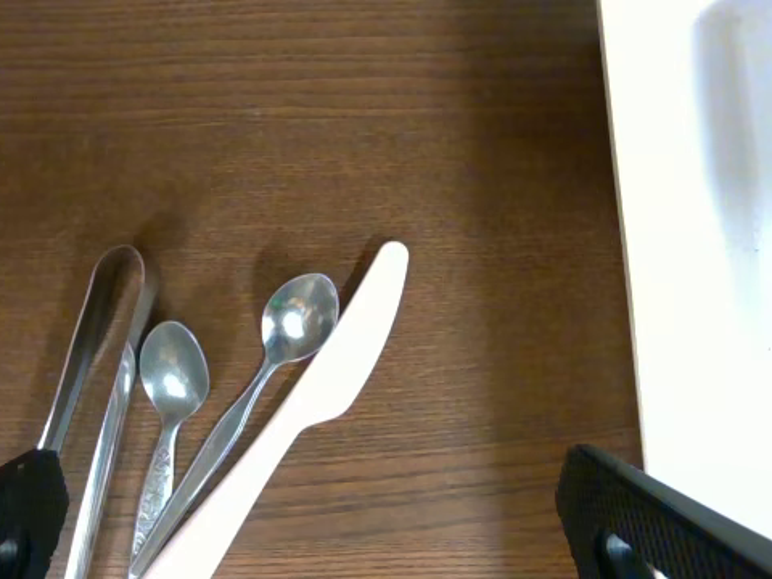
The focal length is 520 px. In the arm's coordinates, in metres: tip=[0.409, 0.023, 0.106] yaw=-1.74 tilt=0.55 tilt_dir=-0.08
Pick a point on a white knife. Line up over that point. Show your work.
White knife: at (325, 391)
Going straight down, the gripper lands at: (325, 403)
Error right in the picture ≈ 0.000 m
Error up in the picture ≈ 0.005 m
Picture right, in the arm's axes = (cos(yaw), sin(yaw)) = (cos(-1.74), sin(-1.74)) = (-0.168, -0.986)
Picture up, in the arm's axes = (-sin(yaw), cos(yaw)) = (0.986, -0.168)
Move = error right · picture right + error up · picture up = 0.000 · (-0.168, -0.986) + 0.005 · (0.986, -0.168) = (0.005, -0.001) m
Goal = tip + move = (0.409, 0.023) + (0.005, -0.001) = (0.414, 0.022) m
Length of the move = √(0.005² + (-0.001)²) = 0.005 m
Lined up before the move (within 0.02 m)? 0.005 < 0.02, so yes
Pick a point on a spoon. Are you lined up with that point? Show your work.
Spoon: at (301, 311)
Going straight down, the gripper lands at: (325, 403)
Error right in the picture ≈ -0.009 m
Error up in the picture ≈ 0.036 m
Picture right, in the arm's axes = (cos(yaw), sin(yaw)) = (cos(-1.74), sin(-1.74)) = (-0.168, -0.986)
Picture up, in the arm's axes = (-sin(yaw), cos(yaw)) = (0.986, -0.168)
Move = error right · picture right + error up · picture up = -0.009 · (-0.168, -0.986) + 0.036 · (0.986, -0.168) = (0.037, 0.003) m
Goal = tip + move = (0.409, 0.023) + (0.037, 0.003) = (0.446, 0.026) m
Length of the move = √(0.037² + 0.003²) = 0.037 m
Lined up (within 0.02 m)? 0.037 ≥ 0.02, so no
